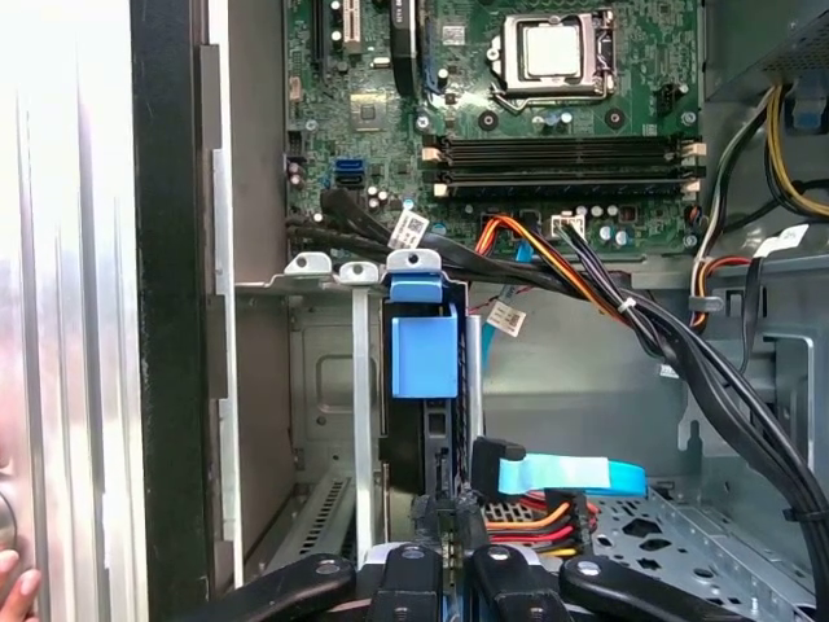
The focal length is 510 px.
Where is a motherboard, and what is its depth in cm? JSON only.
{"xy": [548, 113], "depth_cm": 30.0}
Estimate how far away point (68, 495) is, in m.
0.331
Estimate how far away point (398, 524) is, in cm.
17.0
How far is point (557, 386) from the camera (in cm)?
32.1
